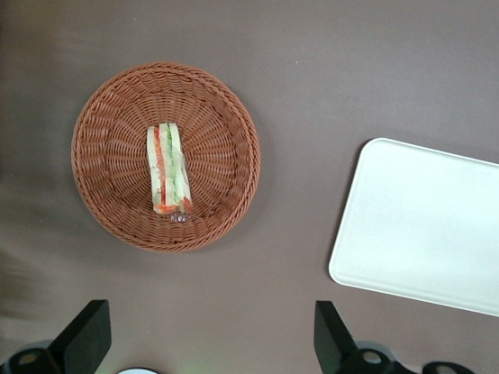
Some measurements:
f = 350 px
Query: With a left-right mirroring error, which side of the gripper would the sandwich show up on in the camera image, right or left?
Result: right
Query: Is the strip of image to the left of the sandwich wider than the strip to its right?
Result: no
